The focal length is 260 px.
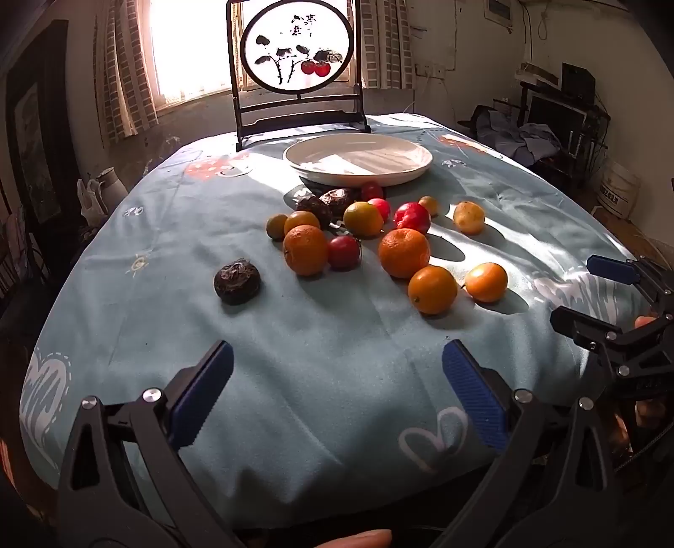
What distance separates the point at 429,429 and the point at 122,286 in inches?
13.04

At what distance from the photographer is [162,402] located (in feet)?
0.20

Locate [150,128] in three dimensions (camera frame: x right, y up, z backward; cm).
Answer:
(-97.5, 72.5, -94.1)

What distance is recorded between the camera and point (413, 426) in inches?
4.65

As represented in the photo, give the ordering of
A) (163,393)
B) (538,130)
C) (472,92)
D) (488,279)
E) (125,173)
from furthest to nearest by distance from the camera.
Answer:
(472,92)
(125,173)
(538,130)
(488,279)
(163,393)

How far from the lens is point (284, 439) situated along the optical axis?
0.384 feet

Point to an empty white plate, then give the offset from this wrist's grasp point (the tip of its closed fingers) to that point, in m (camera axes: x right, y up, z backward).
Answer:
[358,159], offset (0.041, 0.236, -0.323)

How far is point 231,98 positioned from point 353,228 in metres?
1.19

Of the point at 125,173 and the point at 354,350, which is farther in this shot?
the point at 125,173

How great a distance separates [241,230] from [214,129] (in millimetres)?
1117

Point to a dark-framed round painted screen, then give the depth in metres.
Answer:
[297, 63], 0.525 metres

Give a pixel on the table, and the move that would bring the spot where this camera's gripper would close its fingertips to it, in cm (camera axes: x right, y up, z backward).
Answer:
(329,337), offset (-0.5, -1.6, -5.1)

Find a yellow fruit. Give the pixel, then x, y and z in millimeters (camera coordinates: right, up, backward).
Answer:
(469, 217), at (149, 56, -262)

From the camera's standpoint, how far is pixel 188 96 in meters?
0.91

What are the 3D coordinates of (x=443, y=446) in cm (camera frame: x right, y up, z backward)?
(5.9, -9.9, -10.9)

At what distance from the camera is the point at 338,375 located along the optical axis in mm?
148

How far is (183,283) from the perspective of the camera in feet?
0.76

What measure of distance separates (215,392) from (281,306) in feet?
0.40

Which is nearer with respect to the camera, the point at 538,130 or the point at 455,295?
the point at 455,295

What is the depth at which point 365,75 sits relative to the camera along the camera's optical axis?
0.91 metres

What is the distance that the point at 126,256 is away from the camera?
0.886ft
